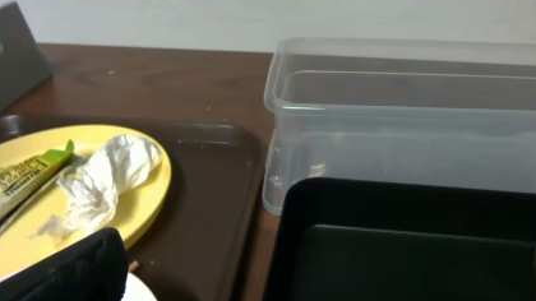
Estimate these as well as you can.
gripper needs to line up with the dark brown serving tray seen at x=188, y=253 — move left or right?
left
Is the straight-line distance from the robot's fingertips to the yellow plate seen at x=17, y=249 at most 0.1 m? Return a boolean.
false
